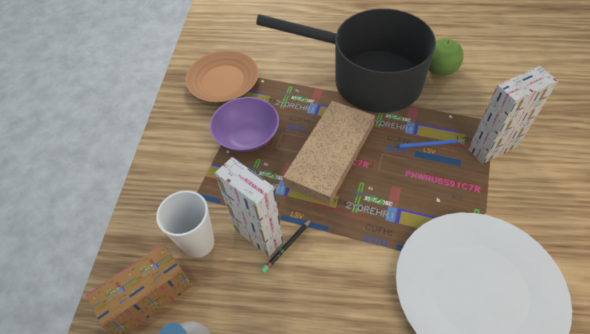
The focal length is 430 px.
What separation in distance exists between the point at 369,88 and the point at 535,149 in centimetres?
34.2

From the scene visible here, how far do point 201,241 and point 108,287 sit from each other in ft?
0.500

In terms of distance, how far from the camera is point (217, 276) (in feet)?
2.397

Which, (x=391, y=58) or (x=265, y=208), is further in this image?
(x=391, y=58)

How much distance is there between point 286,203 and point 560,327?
0.470m

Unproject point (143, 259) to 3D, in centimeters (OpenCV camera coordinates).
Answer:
(-23.7, 14.5, 68.0)

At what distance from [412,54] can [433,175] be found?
31.1 centimetres

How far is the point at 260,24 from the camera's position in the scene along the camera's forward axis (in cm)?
90.1

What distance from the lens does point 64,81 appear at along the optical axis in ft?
6.546

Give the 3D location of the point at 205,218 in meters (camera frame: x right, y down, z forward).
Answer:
(-0.138, 0.080, 0.670)

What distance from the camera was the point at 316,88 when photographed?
0.971m

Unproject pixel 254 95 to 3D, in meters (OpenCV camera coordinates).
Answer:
(-0.091, -0.159, 0.966)

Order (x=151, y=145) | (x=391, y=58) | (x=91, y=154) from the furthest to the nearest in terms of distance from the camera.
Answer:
(x=91, y=154) > (x=391, y=58) > (x=151, y=145)

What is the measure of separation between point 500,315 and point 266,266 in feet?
1.223

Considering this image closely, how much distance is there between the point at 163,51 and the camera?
81.90 inches

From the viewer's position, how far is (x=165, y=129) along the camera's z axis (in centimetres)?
92.3

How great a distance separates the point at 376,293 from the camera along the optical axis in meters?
0.701

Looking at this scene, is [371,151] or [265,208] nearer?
[265,208]

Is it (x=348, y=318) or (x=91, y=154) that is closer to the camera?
(x=348, y=318)

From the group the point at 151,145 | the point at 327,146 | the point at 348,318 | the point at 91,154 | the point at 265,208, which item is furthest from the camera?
the point at 91,154

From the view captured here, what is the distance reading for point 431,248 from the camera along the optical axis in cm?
72.9

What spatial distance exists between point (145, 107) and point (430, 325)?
1.567 meters

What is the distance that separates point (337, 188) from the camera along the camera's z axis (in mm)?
800
